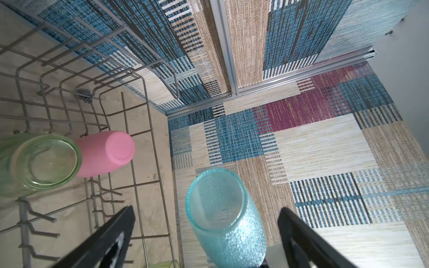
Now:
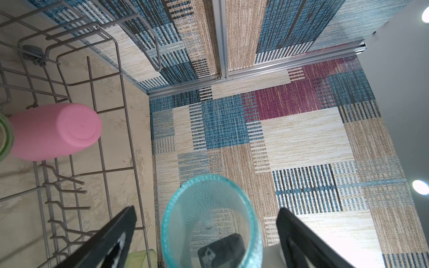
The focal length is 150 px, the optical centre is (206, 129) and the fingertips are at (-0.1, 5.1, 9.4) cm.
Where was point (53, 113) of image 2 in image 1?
[103, 139]
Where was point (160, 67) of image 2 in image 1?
[177, 92]
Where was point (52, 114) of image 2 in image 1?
[102, 140]
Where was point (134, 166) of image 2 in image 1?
[160, 180]
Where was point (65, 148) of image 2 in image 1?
[110, 166]
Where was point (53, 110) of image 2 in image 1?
[102, 137]
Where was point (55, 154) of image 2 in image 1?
[102, 171]
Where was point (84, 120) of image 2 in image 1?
[123, 143]
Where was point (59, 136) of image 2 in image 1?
[107, 157]
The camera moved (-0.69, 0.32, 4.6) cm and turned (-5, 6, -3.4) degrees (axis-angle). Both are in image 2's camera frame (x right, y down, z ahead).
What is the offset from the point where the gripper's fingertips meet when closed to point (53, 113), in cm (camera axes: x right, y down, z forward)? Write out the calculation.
Match in image 1: (103, 139)
Lens distortion: small
With the camera's turn undone = (103, 139) rotated by (5, -6, 3.4) degrees = (78, 119)
Shift in x = 78 - 53 = 25 px
Pixels from centre = 78 - 206 = -128 px
Depth = (focal length * move right - pixels from centre * move ahead) / shift = (150 * (-0.69) - (-128) * 4.6) / 25 = (-103.5 - (-588.8)) / 25 = 485.3 / 25 = 19.4 cm
Right of the camera = (x - centre x) * depth / focal length = (53 - 206) * 19.4 / 150 = -19.8 cm
Down from the camera = (y - centre y) * depth / focal length = (113 - 129) * 19.4 / 150 = -2.1 cm
Offset = (right, down, depth) - fingertips = (-19.8, -2.1, 19.4) - (-0.1, 5.1, 9.4) = (-19.7, -7.2, 10.0) cm
Would closing now pinch that exact spot? no
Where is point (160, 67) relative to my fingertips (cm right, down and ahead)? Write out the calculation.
Match in image 1: (177, 92)
Lens distortion: small, but non-square pixels can throw off triangulation
Depth ≈ 27.2 cm
Right of the camera ≈ -8.3 cm
Down from the camera ≈ -10.5 cm
Offset = (right, down, depth) - fingertips = (-8.3, -10.5, 27.2) - (-0.1, 5.1, 9.4) = (-8.2, -15.6, 17.8) cm
Would closing now pinch that exact spot? no
